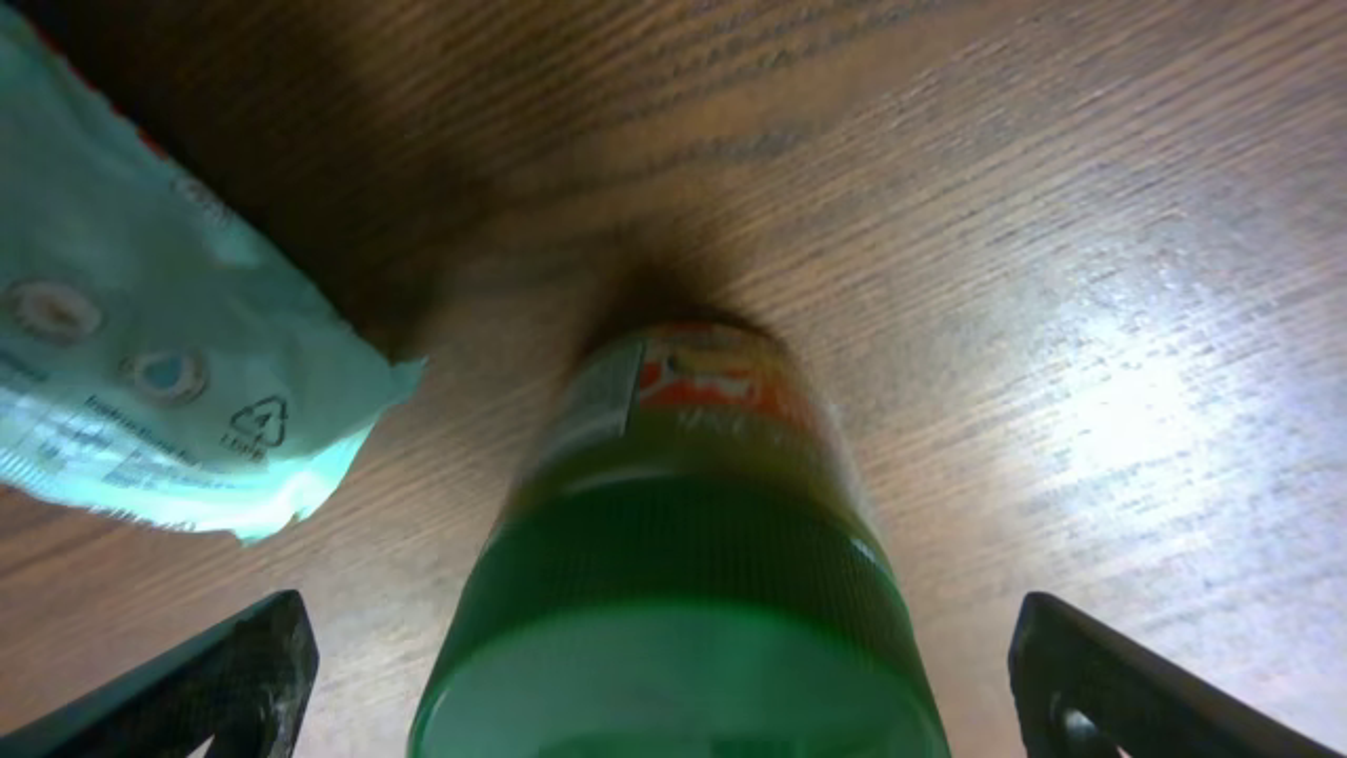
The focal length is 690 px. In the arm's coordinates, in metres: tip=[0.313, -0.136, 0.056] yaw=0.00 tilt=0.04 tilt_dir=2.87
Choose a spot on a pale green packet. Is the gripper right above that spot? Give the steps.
Pale green packet: at (198, 390)
Where the gripper would land: (679, 413)
Offset right in the image ≈ -0.082 m
Offset up in the image ≈ 0.021 m
Image right, in the arm's axes = (cos(yaw), sin(yaw)) = (cos(0.00), sin(0.00)) = (1.000, 0.000)
Image up, in the arm's axes = (-sin(yaw), cos(yaw)) = (0.000, 1.000)
Move = offset right * image right + offset up * image up = -0.082 * (1.000, 0.000) + 0.021 * (0.000, 1.000) = (-0.082, 0.021) m
Goal = tip + move = (0.313, -0.136) + (-0.082, 0.021) = (0.231, -0.115) m
Length of the move = sqrt((-0.082)^2 + 0.021^2) = 0.085 m
Lined up (within 0.02 m)? 0.085 >= 0.02, so no
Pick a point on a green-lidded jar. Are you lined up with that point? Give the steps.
Green-lidded jar: at (680, 628)
Where the gripper would land: (679, 413)
Offset right in the image ≈ 0.002 m
Offset up in the image ≈ 0.019 m, after correcting for the viewing angle (in raw pixels, the point is below the landing spot)
Image right, in the arm's axes = (cos(yaw), sin(yaw)) = (cos(0.00), sin(0.00)) = (1.000, 0.000)
Image up, in the arm's axes = (-sin(yaw), cos(yaw)) = (0.000, 1.000)
Move = offset right * image right + offset up * image up = 0.002 * (1.000, 0.000) + 0.019 * (0.000, 1.000) = (0.002, 0.019) m
Goal = tip + move = (0.313, -0.136) + (0.002, 0.019) = (0.315, -0.117) m
Length of the move = sqrt(0.002^2 + 0.019^2) = 0.019 m
Lined up (within 0.02 m)? 0.019 < 0.02, so yes
